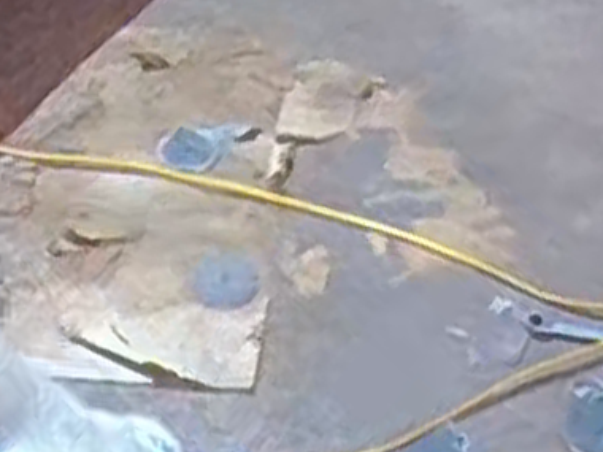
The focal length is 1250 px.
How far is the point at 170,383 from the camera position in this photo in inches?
45.24

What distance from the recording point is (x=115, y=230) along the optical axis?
4.234 feet

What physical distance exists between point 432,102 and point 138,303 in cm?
43.4

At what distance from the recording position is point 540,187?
133.1cm

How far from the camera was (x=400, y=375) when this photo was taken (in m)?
1.201

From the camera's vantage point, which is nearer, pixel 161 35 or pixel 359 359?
pixel 359 359

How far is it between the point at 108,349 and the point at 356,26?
1.855 ft

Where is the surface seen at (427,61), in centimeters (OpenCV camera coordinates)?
(14.6, -19.1, 147.6)

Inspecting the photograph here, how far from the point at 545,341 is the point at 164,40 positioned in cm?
65.5

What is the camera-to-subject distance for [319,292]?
1.245m

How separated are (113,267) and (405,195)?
12.29 inches

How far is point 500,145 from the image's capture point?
1.379 meters

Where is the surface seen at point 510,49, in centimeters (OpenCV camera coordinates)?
(25.0, -21.2, 153.7)

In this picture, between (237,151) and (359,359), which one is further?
(237,151)

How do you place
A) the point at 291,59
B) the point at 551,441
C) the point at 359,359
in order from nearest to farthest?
the point at 551,441, the point at 359,359, the point at 291,59

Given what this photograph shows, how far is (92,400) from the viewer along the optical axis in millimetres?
1135

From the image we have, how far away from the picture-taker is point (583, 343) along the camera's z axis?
116.1cm

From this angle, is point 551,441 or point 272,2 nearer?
point 551,441

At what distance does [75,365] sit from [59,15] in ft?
2.060

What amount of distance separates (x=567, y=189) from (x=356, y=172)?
221 mm

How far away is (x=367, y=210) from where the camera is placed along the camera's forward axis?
4.290 ft

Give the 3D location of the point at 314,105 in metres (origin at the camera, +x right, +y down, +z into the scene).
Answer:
(0.015, -0.138, 1.445)

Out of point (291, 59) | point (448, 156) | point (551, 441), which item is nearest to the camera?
point (551, 441)
